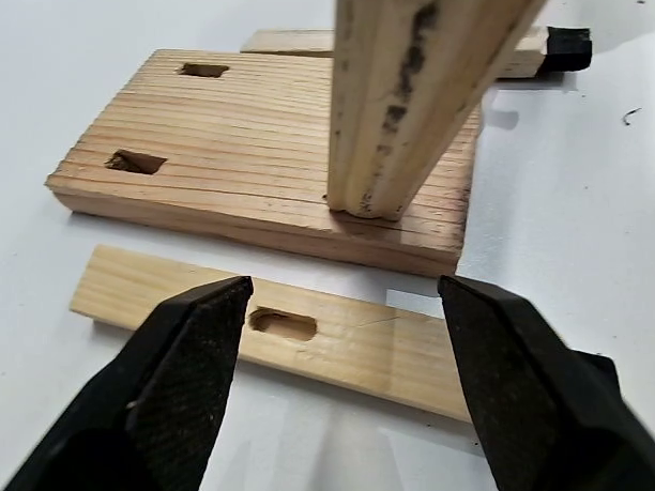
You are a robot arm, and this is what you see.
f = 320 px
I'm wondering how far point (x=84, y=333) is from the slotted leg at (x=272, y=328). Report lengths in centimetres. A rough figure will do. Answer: About 11 centimetres
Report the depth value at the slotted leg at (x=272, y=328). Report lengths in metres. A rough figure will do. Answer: About 0.14 metres
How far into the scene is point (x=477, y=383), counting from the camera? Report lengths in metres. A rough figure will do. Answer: About 0.07 metres
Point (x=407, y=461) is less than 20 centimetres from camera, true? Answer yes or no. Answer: Yes
